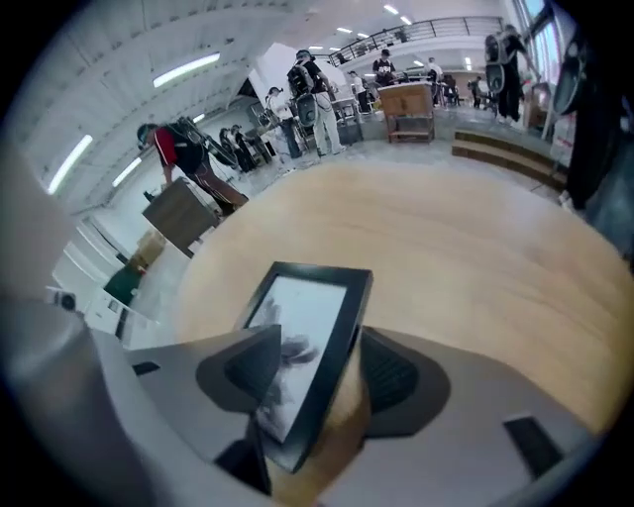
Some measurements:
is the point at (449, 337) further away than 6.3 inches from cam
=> No
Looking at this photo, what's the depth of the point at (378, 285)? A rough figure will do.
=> 5 inches
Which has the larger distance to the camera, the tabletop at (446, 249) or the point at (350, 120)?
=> The point at (350, 120)
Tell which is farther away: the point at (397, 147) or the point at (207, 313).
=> The point at (397, 147)
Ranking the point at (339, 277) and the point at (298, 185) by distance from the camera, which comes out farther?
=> The point at (298, 185)
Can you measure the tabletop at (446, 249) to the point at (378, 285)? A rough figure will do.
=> 3 inches
